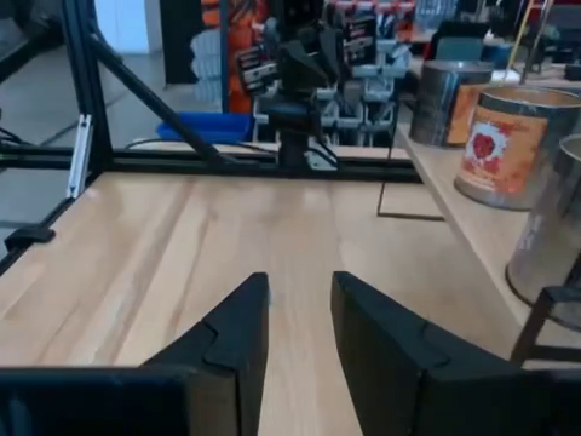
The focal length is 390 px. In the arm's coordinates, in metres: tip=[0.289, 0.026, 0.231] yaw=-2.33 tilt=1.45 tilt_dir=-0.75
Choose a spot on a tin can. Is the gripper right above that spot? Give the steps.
Tin can: at (527, 115)
Spot straight below the gripper: below the image
Gap right in the image ≈ 0.192 m
Gap up in the image ≈ 0.211 m
Image right, in the arm's axes = (cos(yaw), sin(yaw)) = (cos(-2.33), sin(-2.33)) = (-0.688, -0.725)
Image up, in the arm's axes = (-sin(yaw), cos(yaw)) = (0.725, -0.688)
Move = gap right · image right + gap up · image up = 0.192 · (-0.688, -0.725) + 0.211 · (0.725, -0.688) = (0.021, -0.284) m
New position = tip + move = (0.289, 0.026) + (0.021, -0.284) = (0.310, -0.258) m
Length of the move = √(0.021² + (-0.284)²) = 0.285 m
Lined up (within 0.02 m)? 0.285 ≥ 0.02, so no
